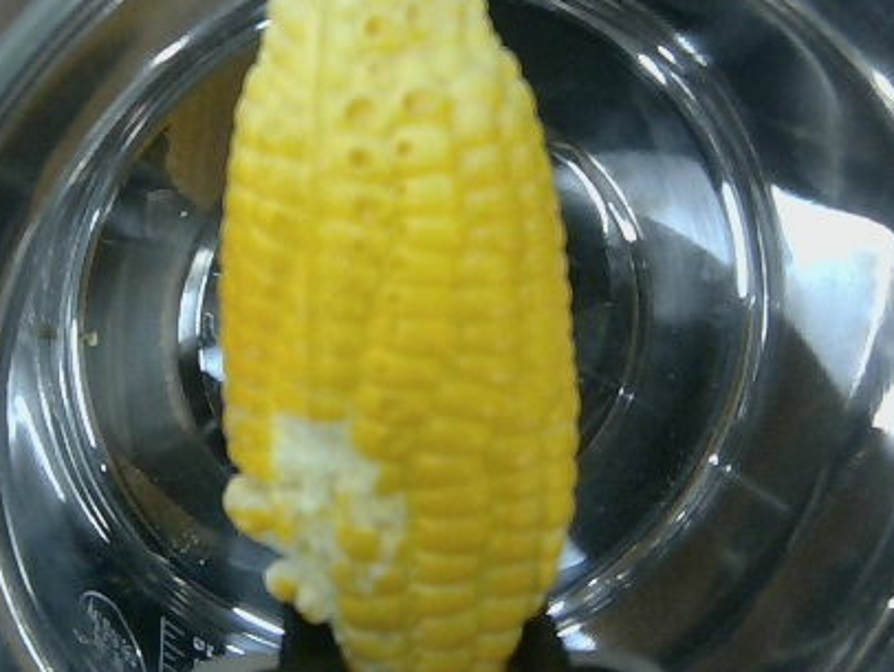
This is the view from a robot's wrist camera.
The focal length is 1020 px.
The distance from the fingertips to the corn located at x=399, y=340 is six centimetres.
